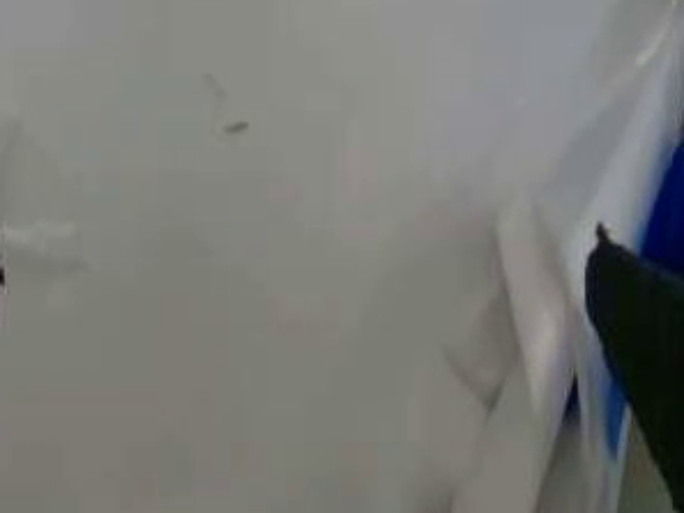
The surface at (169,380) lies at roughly 0.420 metres from the camera.
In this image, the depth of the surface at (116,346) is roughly 0.408 metres.
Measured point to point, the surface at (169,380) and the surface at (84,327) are 0.054 metres apart.
